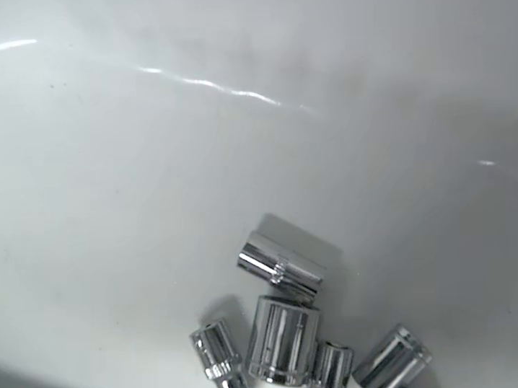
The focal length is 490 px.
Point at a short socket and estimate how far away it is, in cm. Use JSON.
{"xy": [286, 324], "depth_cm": 14.5}
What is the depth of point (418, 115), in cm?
13.8
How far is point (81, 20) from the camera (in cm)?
14.2
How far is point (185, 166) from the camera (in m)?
0.152
